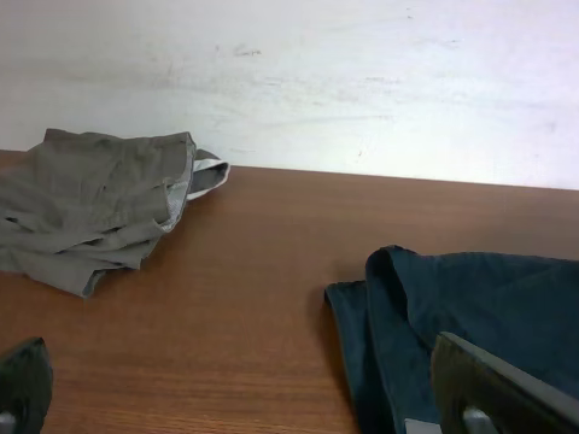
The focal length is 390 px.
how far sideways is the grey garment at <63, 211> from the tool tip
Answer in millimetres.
191 millimetres to the left
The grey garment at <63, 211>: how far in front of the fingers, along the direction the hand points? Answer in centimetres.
around 30.3 centimetres
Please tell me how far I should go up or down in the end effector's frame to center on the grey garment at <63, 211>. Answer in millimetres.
103 millimetres down
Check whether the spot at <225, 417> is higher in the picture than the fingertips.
no
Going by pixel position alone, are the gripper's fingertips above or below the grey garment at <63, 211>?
below
